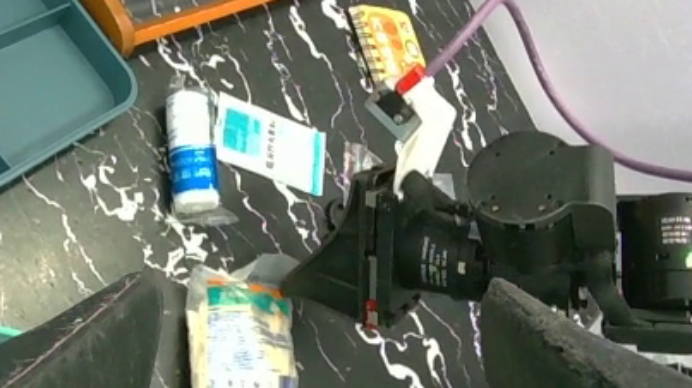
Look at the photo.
<question>need width of the white bottle at pixel (189,112)
Round it.</question>
<answer>Approximately 3 cm.</answer>
<question>What size is the white bottle at pixel (189,112) along its longest edge? Round it.</question>
<answer>Approximately 10 cm.</answer>
